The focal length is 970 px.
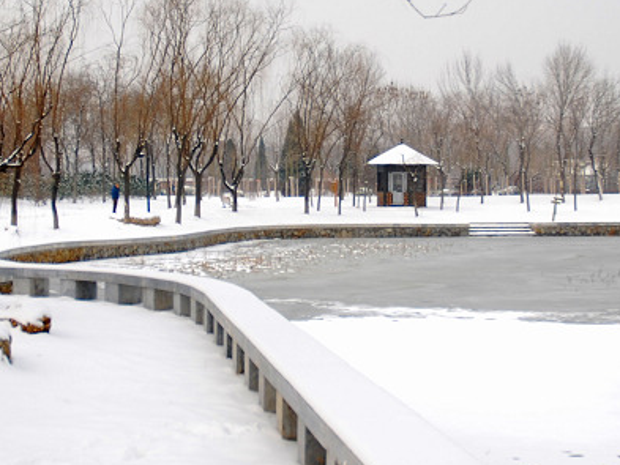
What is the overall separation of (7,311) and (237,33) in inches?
1189

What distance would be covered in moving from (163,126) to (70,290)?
2937cm

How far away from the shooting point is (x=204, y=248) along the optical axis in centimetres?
2893

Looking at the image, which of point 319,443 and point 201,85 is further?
point 201,85

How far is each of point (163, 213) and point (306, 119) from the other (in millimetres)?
9050

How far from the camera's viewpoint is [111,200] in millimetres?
51686

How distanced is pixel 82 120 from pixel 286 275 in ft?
136

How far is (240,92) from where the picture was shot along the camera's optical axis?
138ft

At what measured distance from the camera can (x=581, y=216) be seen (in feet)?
163

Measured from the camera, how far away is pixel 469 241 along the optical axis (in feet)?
109

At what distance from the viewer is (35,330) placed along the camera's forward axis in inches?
342

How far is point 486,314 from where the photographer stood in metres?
13.0

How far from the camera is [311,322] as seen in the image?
1228cm

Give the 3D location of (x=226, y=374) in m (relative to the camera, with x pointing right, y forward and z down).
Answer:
(-0.68, 7.85, 1.15)

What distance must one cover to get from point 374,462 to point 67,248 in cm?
2090

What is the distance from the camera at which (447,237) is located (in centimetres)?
3665

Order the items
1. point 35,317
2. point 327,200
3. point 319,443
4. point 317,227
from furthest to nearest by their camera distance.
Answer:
point 327,200 > point 317,227 > point 35,317 > point 319,443

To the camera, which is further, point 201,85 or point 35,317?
point 201,85

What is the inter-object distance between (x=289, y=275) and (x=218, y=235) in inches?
479

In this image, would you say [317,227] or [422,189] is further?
[422,189]

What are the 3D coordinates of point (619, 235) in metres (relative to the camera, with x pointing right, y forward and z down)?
(12.13, 38.06, 0.12)

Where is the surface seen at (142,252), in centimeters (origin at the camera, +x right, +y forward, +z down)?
(-454, 2630, 56)

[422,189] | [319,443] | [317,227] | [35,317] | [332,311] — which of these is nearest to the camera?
[319,443]
